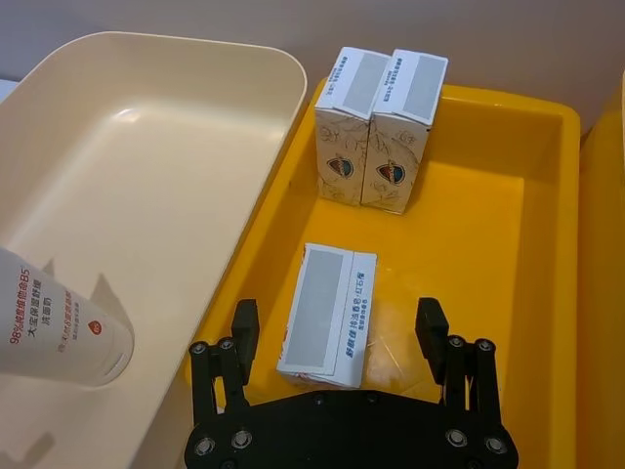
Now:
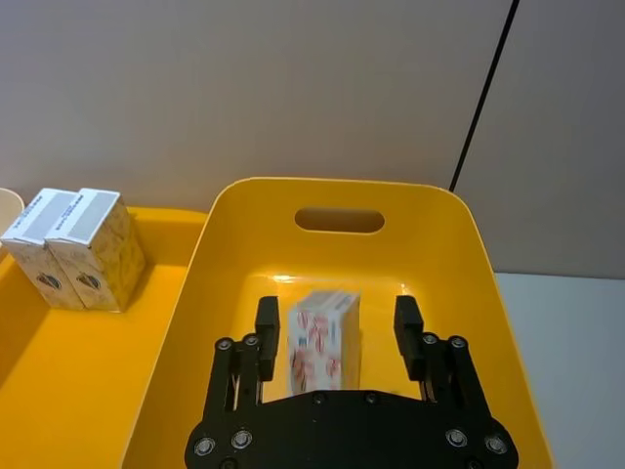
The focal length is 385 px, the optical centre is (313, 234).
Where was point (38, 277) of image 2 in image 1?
[330, 161]
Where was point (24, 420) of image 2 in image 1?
hidden
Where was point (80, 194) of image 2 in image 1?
[397, 58]
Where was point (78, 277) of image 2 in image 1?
[381, 167]
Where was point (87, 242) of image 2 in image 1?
[428, 122]
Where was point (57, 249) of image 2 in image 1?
[380, 127]
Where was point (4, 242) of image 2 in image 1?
[317, 112]
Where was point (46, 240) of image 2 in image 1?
[374, 114]
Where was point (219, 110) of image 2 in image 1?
out of view
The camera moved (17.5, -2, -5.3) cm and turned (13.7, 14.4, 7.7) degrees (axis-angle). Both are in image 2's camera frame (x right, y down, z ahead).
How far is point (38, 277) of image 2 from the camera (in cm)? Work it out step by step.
Match in image 1: (330, 161)
Lens distortion: small
Without the rotation = (330, 161) rotated by (-13.7, -14.4, -7.7) degrees = (229, 259)
Disparity in x = 229 − 38 = 191 px
Pixels from centre = 229 − 313 = -84 px
Depth = (focal length × move right − pixels from centre × move ahead) / disparity = (385 × 17.5 − (-84) × (-5.3)) / 191 = (6737.5 − 445.2) / 191 = 6292.3 / 191 = 32.9 cm
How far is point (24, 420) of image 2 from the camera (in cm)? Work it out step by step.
Match in image 1: hidden, so can't triangulate
Depth ≈ 29.5 cm
